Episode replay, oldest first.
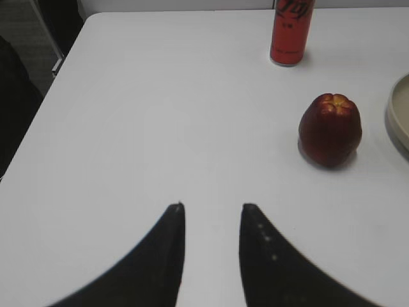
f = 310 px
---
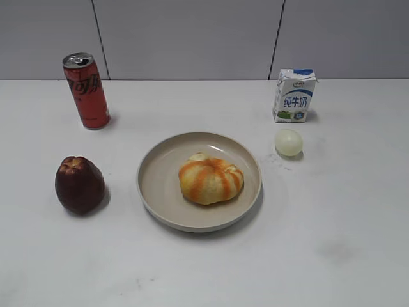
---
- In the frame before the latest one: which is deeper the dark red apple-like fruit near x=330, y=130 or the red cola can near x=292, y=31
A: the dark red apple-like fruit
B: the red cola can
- B
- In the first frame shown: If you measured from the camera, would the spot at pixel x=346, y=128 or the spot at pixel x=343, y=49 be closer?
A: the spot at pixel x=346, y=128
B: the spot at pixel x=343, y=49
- A
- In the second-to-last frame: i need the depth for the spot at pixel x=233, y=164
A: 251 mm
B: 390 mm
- B
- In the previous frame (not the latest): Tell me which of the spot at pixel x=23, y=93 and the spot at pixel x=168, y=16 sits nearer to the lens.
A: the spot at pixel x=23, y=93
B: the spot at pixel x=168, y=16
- B
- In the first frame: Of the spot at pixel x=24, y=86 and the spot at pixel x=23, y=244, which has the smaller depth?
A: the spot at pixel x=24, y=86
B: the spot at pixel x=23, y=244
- B
